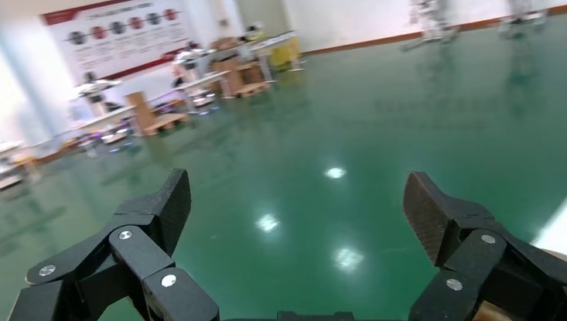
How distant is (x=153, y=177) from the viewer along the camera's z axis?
411.6 cm

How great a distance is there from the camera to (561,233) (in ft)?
2.67

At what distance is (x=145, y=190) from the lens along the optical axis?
3.84m

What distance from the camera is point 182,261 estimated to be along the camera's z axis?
240.2 centimetres

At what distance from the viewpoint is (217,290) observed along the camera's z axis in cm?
204.6

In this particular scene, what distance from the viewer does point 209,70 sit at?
7.02m

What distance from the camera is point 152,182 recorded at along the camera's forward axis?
3991mm
